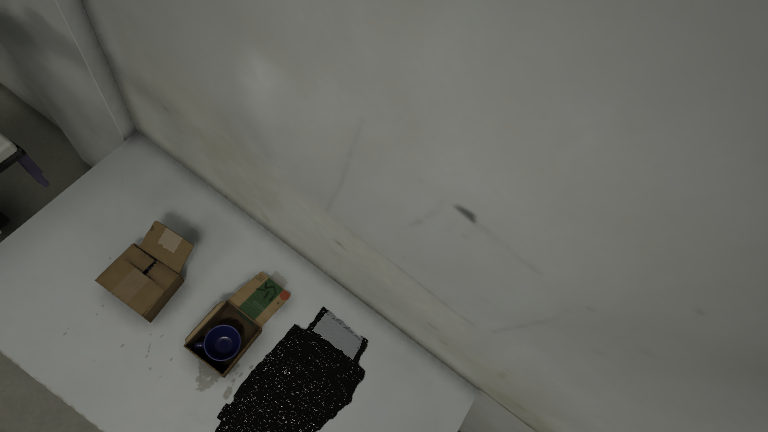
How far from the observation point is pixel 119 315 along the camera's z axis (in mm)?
1145

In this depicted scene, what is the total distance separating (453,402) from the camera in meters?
1.27

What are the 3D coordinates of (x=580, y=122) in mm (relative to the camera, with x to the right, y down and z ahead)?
(192, -91, 459)

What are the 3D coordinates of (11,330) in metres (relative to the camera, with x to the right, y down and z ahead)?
(-0.854, 0.262, 1.079)

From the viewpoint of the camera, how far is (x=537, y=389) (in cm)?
104.9

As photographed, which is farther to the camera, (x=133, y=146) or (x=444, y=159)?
(x=133, y=146)

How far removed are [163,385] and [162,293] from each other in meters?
0.22

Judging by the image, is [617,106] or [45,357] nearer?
[617,106]

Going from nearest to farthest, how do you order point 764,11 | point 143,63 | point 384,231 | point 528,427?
point 764,11
point 384,231
point 143,63
point 528,427

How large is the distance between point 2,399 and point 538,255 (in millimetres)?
1829

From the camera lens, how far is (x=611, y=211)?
1.714 feet

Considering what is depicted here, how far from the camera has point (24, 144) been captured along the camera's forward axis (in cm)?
188.1

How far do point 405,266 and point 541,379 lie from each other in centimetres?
37.8

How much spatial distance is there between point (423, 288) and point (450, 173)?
16.17 inches

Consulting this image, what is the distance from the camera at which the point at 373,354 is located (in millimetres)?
1264

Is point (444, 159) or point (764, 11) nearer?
point (764, 11)

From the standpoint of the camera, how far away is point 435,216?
74.7 cm

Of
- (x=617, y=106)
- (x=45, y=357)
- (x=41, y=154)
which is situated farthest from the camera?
(x=41, y=154)

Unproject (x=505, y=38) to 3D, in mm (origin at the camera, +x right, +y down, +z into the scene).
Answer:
(113, -165, 437)

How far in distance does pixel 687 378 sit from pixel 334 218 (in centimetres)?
66.4

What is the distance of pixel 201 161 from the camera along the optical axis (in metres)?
1.21

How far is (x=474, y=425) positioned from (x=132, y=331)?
1.15m

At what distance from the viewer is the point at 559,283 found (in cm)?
68.7
